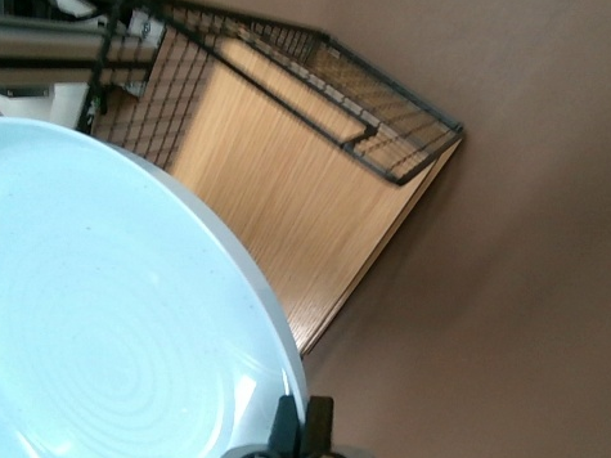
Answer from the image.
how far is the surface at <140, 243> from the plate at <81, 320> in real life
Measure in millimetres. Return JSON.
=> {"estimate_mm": 48}
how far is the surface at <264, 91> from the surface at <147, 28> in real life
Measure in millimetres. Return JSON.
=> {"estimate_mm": 237}
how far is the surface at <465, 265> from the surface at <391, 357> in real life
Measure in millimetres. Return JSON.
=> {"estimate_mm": 132}
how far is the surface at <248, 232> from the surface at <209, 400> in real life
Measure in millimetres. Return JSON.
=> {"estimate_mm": 183}
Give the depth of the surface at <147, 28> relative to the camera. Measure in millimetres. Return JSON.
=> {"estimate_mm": 413}
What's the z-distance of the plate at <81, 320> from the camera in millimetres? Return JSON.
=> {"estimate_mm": 192}
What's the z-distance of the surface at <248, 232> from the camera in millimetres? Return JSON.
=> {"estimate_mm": 354}
